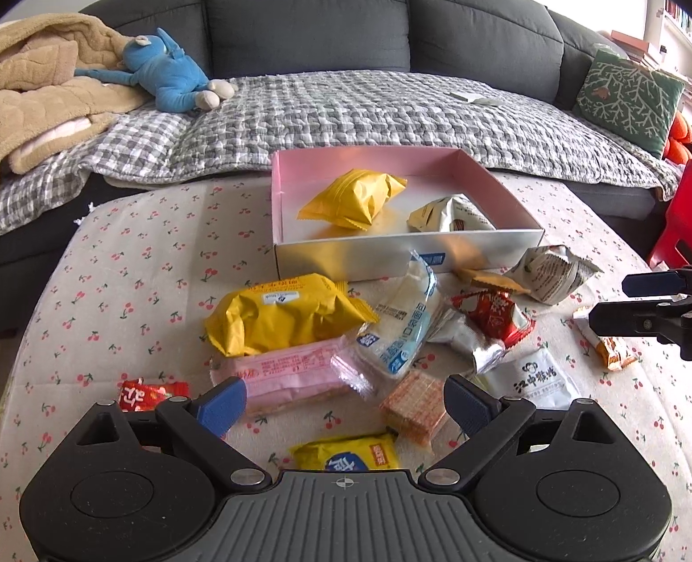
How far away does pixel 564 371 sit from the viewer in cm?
22.1

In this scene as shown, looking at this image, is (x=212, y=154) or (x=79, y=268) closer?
(x=79, y=268)

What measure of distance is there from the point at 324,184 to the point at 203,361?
266 millimetres

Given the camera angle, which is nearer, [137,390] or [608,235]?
[137,390]

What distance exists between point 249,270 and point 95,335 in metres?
0.160

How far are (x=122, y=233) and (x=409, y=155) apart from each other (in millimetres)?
376

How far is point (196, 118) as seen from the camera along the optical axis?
0.567m

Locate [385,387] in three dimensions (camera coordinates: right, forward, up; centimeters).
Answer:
(2.6, 20.9, -6.9)

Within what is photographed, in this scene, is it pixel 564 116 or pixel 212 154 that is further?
pixel 564 116

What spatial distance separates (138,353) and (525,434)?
0.262m

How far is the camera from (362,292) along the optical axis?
280mm

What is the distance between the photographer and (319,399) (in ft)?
0.690

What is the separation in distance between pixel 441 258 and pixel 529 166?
0.341m

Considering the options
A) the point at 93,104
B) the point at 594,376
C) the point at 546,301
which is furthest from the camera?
the point at 93,104

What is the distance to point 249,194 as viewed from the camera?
1.300 ft

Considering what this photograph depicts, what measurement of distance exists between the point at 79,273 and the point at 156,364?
183mm

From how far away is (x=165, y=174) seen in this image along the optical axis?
1.319 feet

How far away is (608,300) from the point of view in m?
0.282

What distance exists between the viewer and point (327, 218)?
0.307m

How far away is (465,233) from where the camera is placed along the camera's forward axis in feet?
0.871

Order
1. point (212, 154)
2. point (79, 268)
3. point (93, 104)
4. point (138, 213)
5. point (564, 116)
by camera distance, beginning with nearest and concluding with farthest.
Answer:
point (79, 268) < point (138, 213) < point (212, 154) < point (93, 104) < point (564, 116)

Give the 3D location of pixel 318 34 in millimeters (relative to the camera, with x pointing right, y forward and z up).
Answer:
(-72, 707, 657)

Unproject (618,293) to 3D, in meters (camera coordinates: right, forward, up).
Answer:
(0.317, 0.291, -0.010)
